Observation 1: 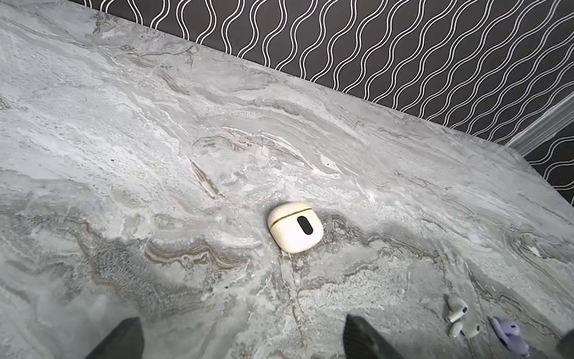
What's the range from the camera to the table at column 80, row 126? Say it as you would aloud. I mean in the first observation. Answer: twenty-three centimetres
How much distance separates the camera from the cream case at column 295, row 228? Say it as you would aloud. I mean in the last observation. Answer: twenty-five centimetres
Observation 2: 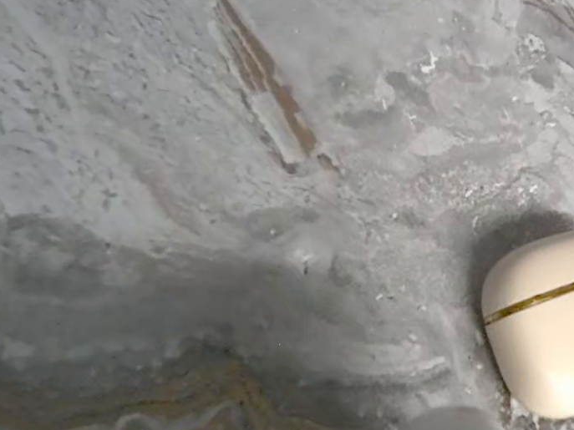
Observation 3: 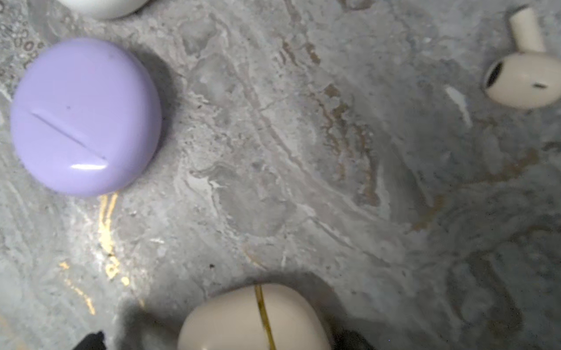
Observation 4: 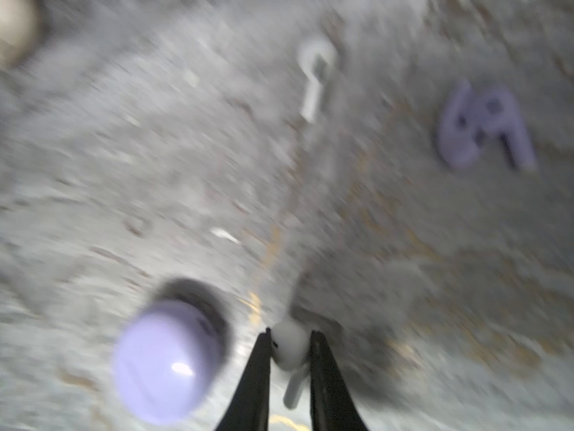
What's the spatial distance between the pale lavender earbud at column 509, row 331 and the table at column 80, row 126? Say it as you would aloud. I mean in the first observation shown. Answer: forty-eight centimetres
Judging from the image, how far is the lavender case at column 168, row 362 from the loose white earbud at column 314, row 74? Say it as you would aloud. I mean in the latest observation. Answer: fourteen centimetres
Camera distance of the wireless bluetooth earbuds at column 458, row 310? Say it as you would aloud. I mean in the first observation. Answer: thirty centimetres
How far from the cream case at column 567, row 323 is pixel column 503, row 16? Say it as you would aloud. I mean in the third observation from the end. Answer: eleven centimetres
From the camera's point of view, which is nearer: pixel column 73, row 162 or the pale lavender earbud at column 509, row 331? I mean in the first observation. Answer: pixel column 73, row 162
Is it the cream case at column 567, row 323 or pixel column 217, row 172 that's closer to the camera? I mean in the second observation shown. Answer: the cream case at column 567, row 323
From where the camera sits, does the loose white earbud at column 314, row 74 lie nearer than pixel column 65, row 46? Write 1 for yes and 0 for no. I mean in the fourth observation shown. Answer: 1
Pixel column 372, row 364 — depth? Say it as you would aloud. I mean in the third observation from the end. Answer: fourteen centimetres
